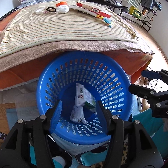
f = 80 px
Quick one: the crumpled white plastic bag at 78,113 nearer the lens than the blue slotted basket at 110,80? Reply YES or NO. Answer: NO
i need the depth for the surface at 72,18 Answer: The camera is 0.183 m from the surface at 72,18.
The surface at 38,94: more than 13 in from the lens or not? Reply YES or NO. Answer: NO
